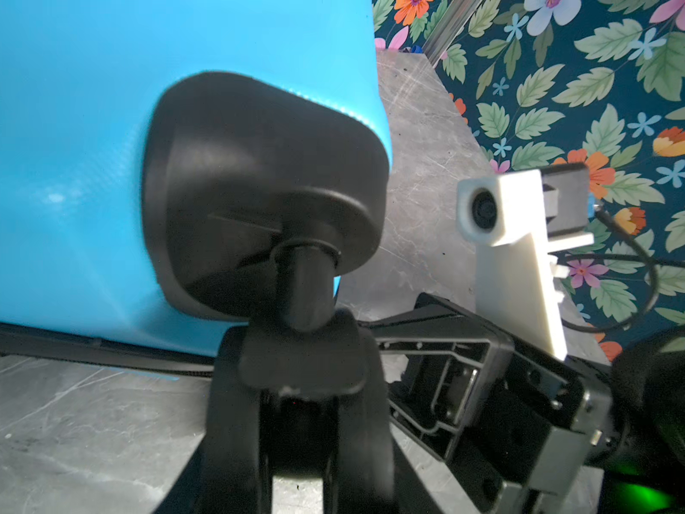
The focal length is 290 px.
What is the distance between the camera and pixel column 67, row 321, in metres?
0.076 m

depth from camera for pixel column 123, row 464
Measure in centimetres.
20.1 cm

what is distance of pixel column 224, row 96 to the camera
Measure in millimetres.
62 mm

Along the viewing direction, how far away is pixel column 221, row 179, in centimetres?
6.0 cm

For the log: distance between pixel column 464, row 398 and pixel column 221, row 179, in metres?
0.144 m

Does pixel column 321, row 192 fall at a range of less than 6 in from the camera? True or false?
true

